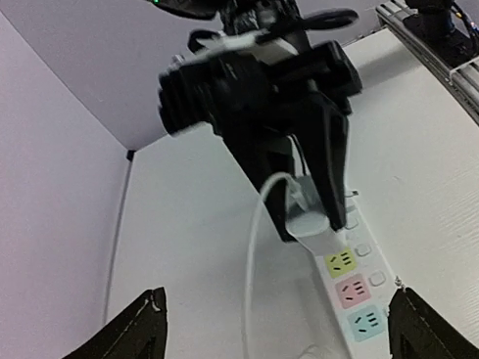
Hand placement for shoving the strip at (359,291) toward the gripper: right or left side of it, from the camera's view?
right
If a photographer sorted just the plug at (312,221) and the strip at (359,291) into near and far layers, would the plug at (312,221) go in the background or the foreground?
the foreground
To set a sponge in the same half of the image as the plug at (312,221), should the robot put it in the right or left half?
right
